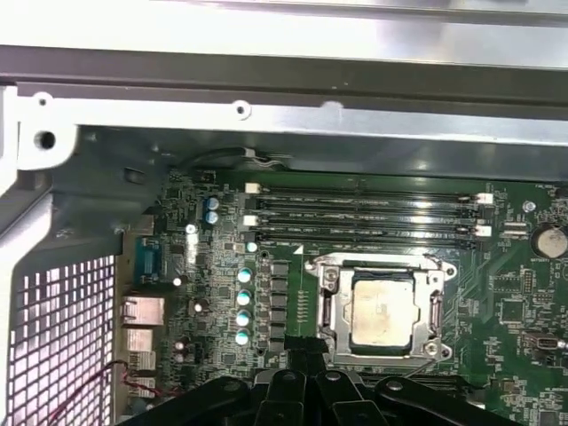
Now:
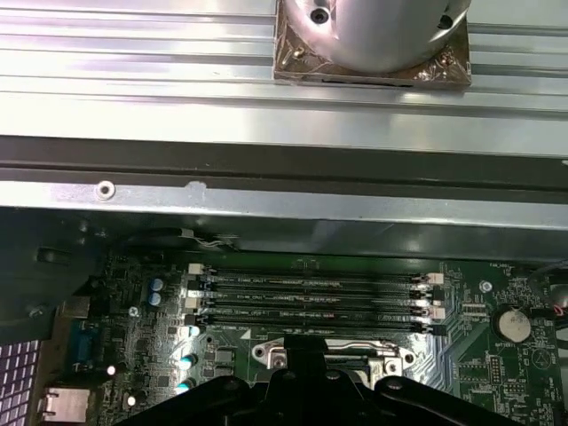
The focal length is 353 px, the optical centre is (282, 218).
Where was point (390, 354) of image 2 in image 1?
[434, 268]
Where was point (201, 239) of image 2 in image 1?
[259, 158]
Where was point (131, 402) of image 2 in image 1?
[198, 308]
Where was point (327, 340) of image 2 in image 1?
[374, 255]
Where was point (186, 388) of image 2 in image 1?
[246, 297]
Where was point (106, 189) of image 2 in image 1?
[241, 109]
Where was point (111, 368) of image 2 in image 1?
[177, 280]
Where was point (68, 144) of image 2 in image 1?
[198, 60]
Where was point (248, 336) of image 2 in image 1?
[300, 252]
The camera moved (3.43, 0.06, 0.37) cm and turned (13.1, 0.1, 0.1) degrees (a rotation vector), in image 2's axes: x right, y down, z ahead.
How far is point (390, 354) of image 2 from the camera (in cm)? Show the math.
Match in image 1: (434, 268)
Lens distortion: small
Corrected for the turn = (434, 268) rotated by (-13.1, -0.1, -0.1) degrees = (443, 354)
Shift in x = 443 - 390 = 53 px
Pixels from centre = 443 - 282 = 161 px
Depth = (focal length · move right - pixels from centre · move ahead) / shift = (353 · 3.43 - 161 · 0.37) / 53 = (1210.79 - 59.57) / 53 = 1151.22 / 53 = 21.7 cm
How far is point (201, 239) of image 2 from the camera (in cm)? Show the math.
Match in image 1: (259, 158)
Lens distortion: small
Corrected for the turn = (259, 158) rotated by (-13.1, -0.1, -0.1) degrees = (259, 239)
Shift in x = 259 - 201 = 58 px
Pixels from centre = 259 - 282 = -23 px
Depth = (focal length · move right - pixels from centre · move ahead) / shift = (353 · 3.43 - (-23) · 0.37) / 58 = (1210.79 - (-8.51)) / 58 = 1219.3 / 58 = 21.0 cm
